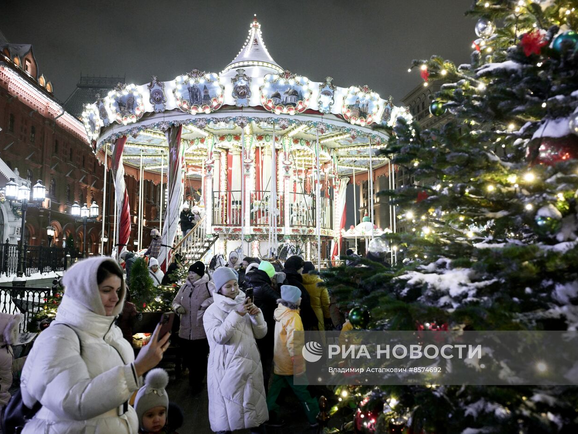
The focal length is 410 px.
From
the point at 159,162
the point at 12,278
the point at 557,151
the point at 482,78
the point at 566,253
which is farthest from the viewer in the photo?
the point at 159,162

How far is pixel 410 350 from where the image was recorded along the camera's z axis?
91.1 inches

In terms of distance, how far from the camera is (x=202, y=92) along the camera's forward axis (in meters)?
11.2

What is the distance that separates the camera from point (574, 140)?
199cm

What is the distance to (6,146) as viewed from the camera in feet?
82.8

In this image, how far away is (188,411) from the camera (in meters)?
4.96

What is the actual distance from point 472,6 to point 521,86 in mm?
954

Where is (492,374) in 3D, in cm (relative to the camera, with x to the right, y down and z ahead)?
(92, 71, 182)

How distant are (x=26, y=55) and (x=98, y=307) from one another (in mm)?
35869

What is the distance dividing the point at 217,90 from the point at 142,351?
10.2m

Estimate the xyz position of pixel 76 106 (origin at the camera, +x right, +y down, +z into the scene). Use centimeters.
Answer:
(-2246, -1163, 4328)

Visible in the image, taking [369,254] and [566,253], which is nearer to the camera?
[566,253]

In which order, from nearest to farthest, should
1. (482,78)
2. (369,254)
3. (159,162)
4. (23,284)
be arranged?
(482,78)
(369,254)
(23,284)
(159,162)

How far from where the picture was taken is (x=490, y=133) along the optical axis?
2564 mm

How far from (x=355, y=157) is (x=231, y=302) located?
15832mm

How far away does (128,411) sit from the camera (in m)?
2.09

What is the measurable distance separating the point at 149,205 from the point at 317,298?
3656 centimetres

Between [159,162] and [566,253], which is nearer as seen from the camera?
[566,253]

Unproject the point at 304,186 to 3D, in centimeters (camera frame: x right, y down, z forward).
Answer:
(75, -146, 1920)

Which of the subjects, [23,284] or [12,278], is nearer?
[23,284]

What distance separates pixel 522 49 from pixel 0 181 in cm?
2628

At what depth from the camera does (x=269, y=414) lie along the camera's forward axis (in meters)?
4.51

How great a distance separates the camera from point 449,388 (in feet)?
6.72
